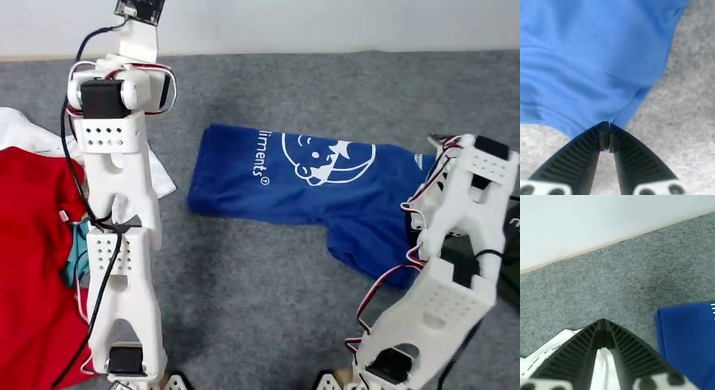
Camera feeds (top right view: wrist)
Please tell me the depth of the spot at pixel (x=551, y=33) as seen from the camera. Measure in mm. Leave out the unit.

115

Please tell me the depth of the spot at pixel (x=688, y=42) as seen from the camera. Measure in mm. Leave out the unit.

110

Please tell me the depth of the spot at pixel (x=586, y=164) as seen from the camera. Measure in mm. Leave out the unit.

93

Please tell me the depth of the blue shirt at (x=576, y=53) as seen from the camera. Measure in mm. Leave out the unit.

120

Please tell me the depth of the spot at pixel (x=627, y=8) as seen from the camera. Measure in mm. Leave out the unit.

100

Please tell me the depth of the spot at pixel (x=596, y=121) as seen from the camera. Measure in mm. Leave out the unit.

153

